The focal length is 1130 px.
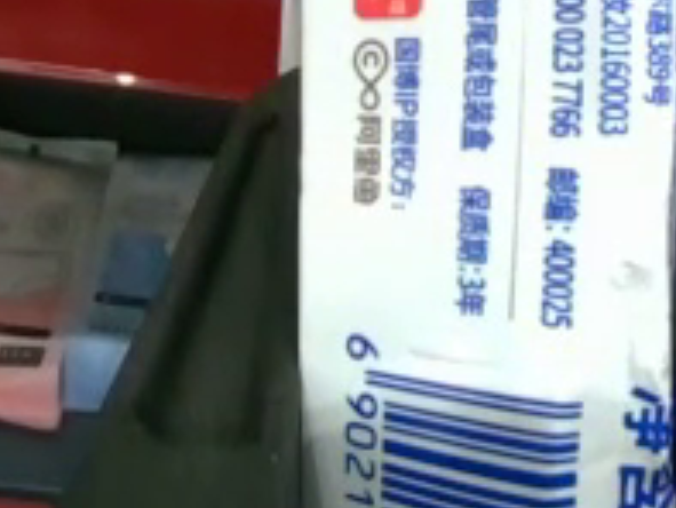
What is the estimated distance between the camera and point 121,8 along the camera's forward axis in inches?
13.91

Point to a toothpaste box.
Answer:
(506, 46)

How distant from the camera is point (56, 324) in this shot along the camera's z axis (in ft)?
2.32

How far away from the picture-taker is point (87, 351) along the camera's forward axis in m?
0.70

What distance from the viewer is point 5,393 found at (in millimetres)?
695

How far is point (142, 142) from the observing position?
2.799ft

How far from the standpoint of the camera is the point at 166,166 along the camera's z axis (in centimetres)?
80.4
